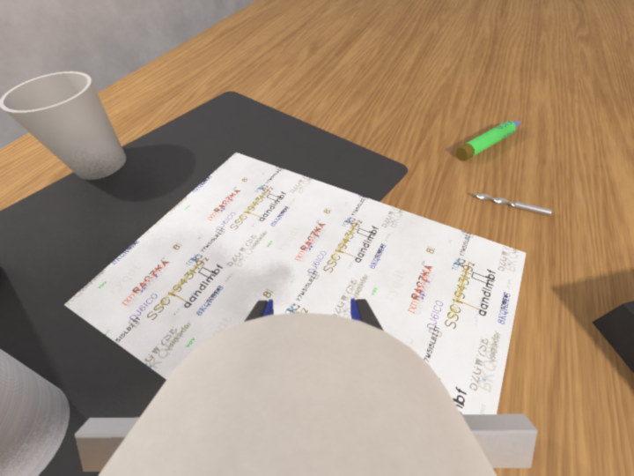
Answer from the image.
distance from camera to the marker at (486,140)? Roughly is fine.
The marker at (486,140) sits 315 mm from the camera.

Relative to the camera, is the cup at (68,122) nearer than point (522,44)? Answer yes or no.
yes

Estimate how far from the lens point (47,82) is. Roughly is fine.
Seen from the camera, point (47,82) lies at a depth of 298 mm.

